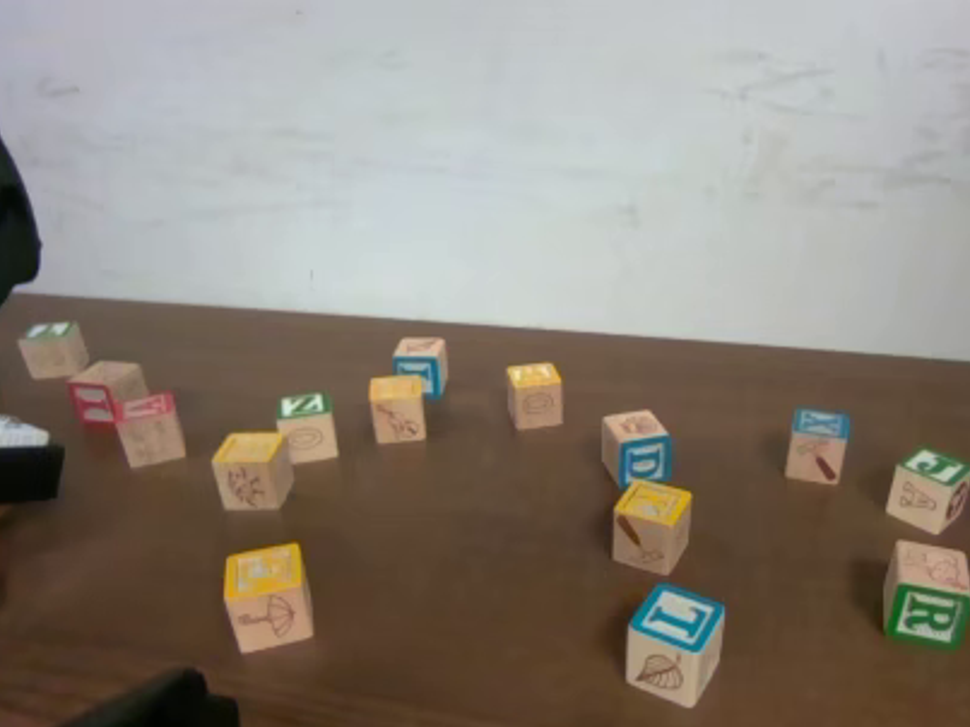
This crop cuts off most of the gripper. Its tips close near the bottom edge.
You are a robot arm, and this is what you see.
can u tell if the green-bordered cube at <927, 590> is left or right of gripper
Reply in plain English. The green-bordered cube at <927, 590>? right.
Distance from the jaw tips to the green-bordered cube at <927, 590> along the approach axis? Reply in plain English. 204 mm or so.
